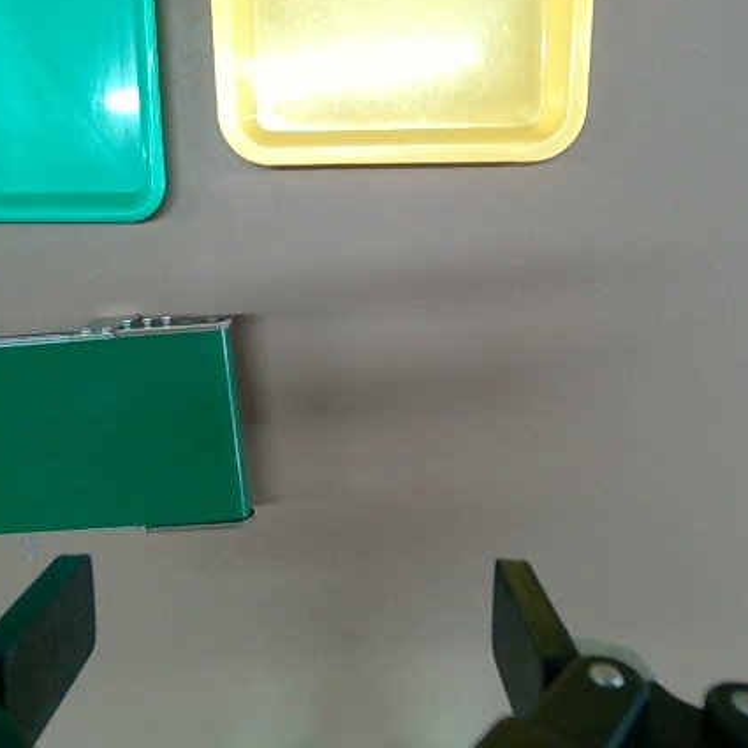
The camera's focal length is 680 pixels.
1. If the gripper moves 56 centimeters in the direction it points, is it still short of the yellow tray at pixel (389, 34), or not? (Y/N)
N.
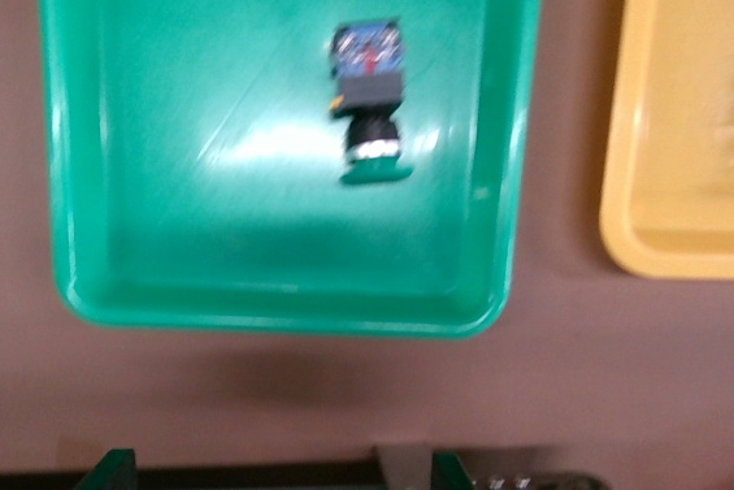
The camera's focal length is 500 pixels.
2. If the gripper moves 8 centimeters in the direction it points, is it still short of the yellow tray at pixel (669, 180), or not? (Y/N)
Y.
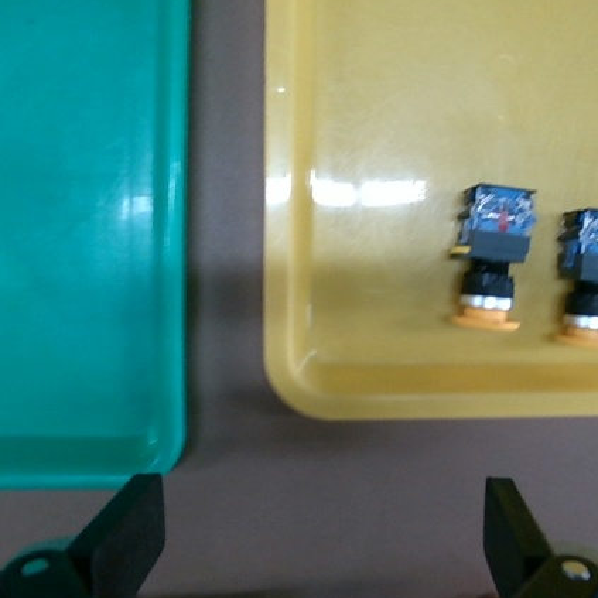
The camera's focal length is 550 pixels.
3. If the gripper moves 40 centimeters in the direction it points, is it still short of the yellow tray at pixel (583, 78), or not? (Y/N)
N.
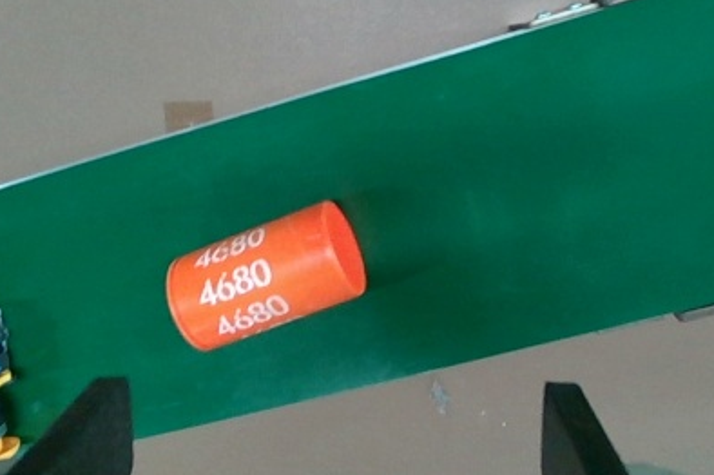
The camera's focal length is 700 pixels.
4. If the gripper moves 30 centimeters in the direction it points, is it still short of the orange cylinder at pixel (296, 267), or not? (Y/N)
N.
